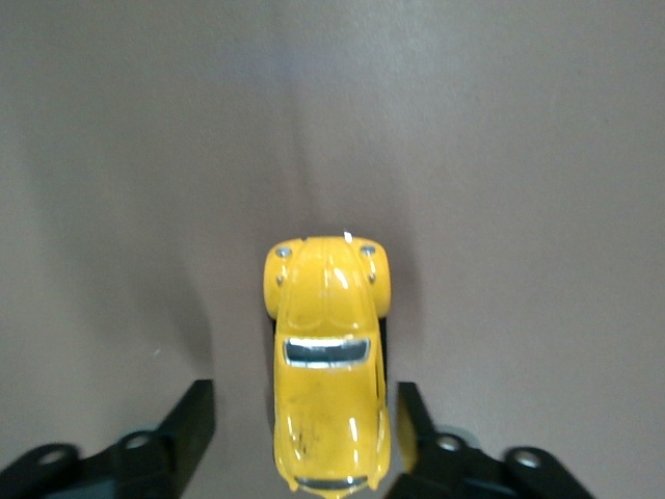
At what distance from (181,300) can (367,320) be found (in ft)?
0.267

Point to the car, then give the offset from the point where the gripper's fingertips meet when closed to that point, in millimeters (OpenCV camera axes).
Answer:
(326, 364), offset (8, -22, -29)

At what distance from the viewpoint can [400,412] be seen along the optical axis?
0.468ft

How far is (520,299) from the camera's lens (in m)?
0.167

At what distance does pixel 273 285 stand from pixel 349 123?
0.071 m

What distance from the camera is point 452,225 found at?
6.47 inches

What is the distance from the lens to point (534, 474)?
9.6 cm

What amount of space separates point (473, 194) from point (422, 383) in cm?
8.2

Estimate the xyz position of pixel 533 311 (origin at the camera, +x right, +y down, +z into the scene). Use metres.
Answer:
(0.083, 0.025, 0.167)

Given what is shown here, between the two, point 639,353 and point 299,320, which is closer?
point 299,320

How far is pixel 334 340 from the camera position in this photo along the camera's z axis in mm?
136

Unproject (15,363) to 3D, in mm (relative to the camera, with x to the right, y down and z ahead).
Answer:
(-138, 48, 172)

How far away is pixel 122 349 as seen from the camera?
0.171 m

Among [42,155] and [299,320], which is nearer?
[299,320]

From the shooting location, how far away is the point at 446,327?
16.8 cm

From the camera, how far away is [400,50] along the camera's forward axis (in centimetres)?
15.8

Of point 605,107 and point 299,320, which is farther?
point 605,107
